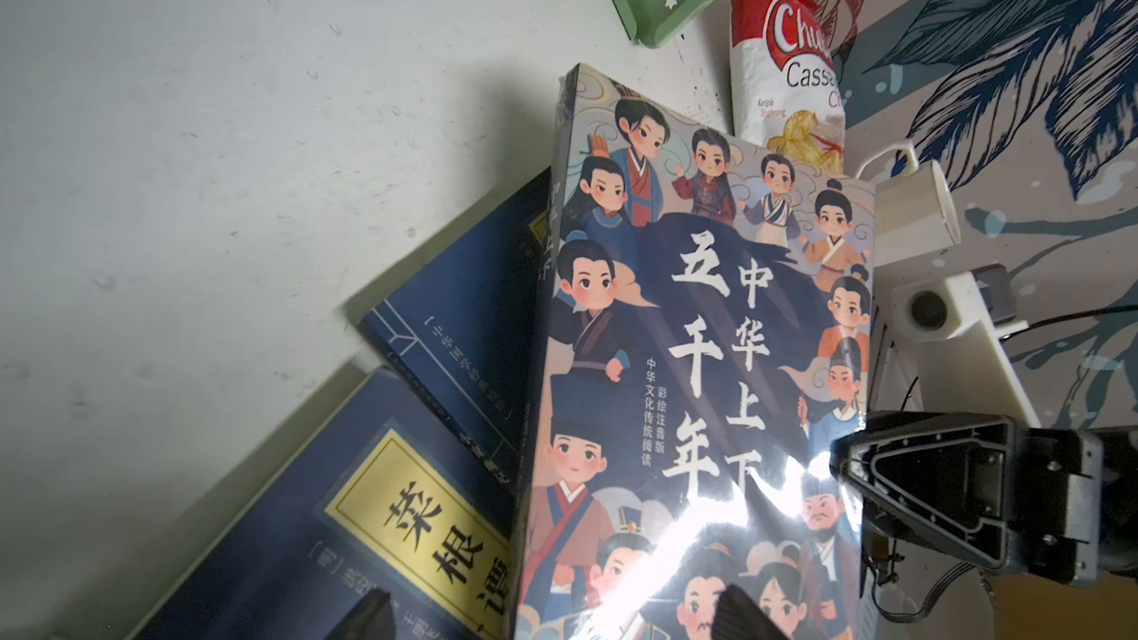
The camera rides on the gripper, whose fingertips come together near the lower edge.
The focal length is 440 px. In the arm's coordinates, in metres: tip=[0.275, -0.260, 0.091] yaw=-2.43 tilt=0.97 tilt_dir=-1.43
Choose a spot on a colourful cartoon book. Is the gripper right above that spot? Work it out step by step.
Colourful cartoon book: at (703, 355)
Spot straight below the gripper: (423, 576)
Offset right in the picture ≈ 0.096 m
Offset up in the picture ≈ 0.077 m
Picture right, in the arm's axes = (cos(yaw), sin(yaw)) = (cos(-2.43), sin(-2.43)) = (-0.757, -0.653)
Picture up, in the arm's axes = (-sin(yaw), cos(yaw)) = (0.653, -0.757)
Move = offset right × picture right + offset up × picture up = 0.096 × (-0.757, -0.653) + 0.077 × (0.653, -0.757) = (-0.022, -0.121) m
Target = tip + move = (0.275, -0.260) + (-0.022, -0.121) = (0.253, -0.381) m
Length of the move = √((-0.022)² + (-0.121)²) = 0.123 m
Lined up (within 0.02 m)? 0.123 ≥ 0.02, so no
